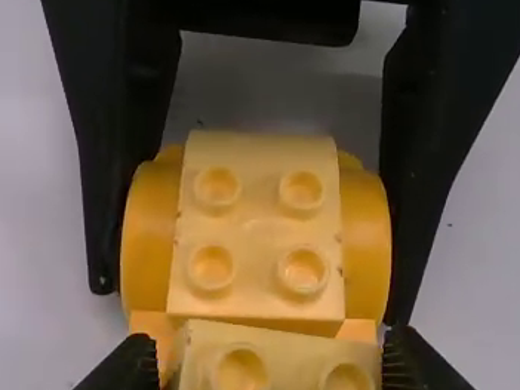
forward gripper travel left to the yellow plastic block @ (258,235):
0.8 inches.
